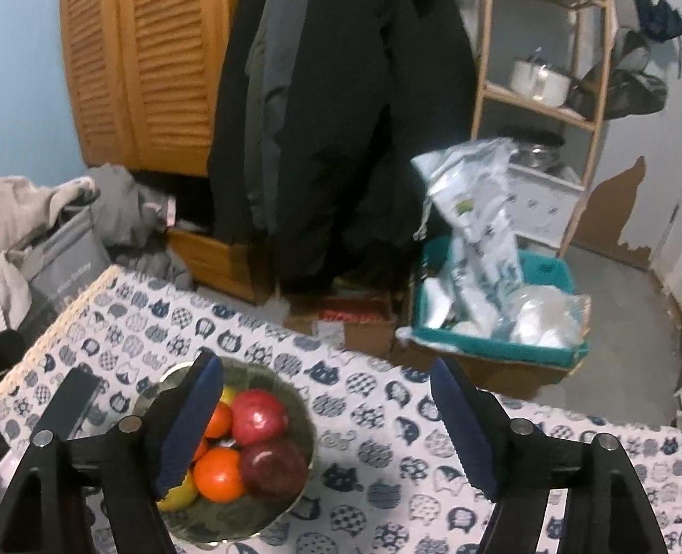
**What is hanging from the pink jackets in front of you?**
The jackets hanging in front of you aren't pink; they are black and dark grey.

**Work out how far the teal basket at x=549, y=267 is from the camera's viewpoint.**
26.2 inches.

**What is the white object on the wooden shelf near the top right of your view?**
It looks like a white cooking pot with a lid.

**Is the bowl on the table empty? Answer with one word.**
No

